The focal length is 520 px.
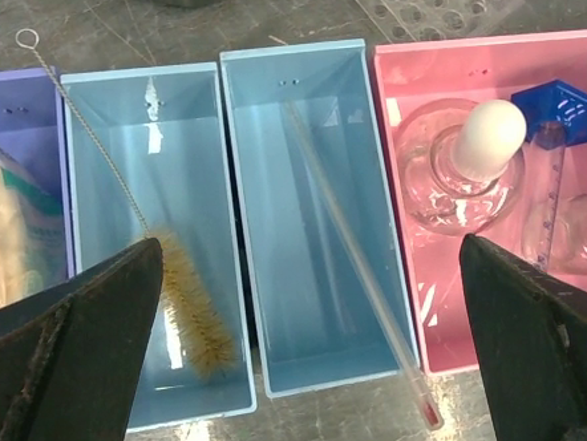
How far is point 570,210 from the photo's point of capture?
0.28 meters

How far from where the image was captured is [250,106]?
0.33 metres

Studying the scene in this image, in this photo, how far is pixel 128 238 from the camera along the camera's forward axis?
12.27 inches

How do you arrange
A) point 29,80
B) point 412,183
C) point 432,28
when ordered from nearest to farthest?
point 29,80 → point 412,183 → point 432,28

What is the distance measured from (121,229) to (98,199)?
0.130ft

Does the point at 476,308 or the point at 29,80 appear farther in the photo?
the point at 29,80

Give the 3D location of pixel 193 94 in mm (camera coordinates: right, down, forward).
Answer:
(-55, -69, 283)

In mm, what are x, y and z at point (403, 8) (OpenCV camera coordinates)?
(68, -131, 312)

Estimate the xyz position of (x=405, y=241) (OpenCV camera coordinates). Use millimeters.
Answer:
(55, 10, 256)

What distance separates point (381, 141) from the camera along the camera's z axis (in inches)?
10.56

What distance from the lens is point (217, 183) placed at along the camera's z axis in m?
0.32

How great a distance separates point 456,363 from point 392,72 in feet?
0.52

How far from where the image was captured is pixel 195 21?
0.33 metres

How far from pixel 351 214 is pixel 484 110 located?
0.12 metres

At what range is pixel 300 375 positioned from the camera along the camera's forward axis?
10.52 inches

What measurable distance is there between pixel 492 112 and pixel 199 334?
188 mm

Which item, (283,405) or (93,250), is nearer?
(93,250)

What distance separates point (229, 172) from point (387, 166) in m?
0.08

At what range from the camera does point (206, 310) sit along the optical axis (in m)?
0.29

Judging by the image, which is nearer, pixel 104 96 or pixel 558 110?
pixel 104 96

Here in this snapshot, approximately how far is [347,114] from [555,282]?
21.8 cm

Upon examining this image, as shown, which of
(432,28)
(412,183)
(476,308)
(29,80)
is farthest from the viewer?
(432,28)

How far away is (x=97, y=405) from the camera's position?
11.0 centimetres
